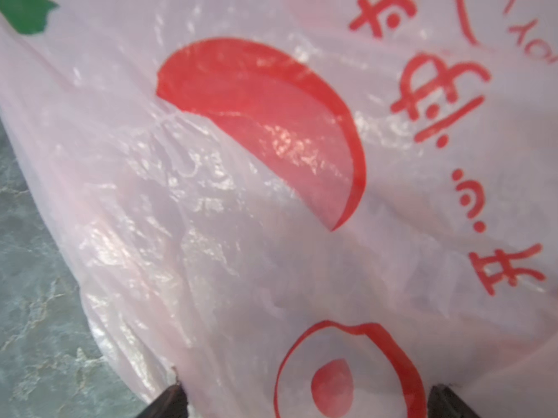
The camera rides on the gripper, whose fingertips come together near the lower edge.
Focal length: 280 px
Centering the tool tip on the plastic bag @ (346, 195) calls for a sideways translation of 1.3 centimetres to the right.
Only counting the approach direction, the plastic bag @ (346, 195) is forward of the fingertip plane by 2.8 centimetres.
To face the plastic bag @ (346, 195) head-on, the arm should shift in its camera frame up.
